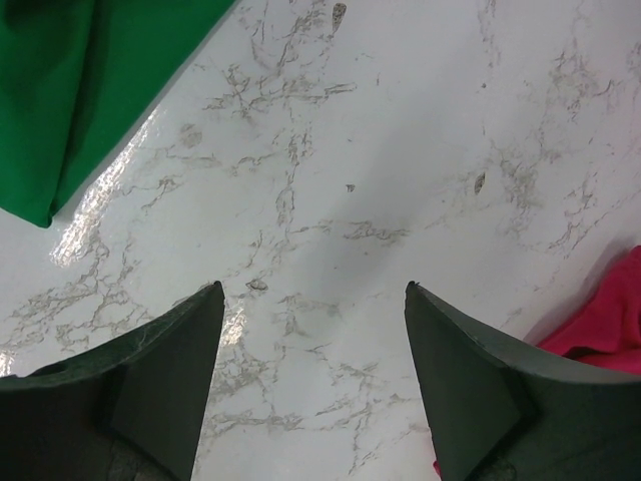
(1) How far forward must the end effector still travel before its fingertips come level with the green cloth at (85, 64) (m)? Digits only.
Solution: 0.119
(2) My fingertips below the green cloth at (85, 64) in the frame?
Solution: yes
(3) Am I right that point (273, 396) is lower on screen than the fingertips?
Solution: yes
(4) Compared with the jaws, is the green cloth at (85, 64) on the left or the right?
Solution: left
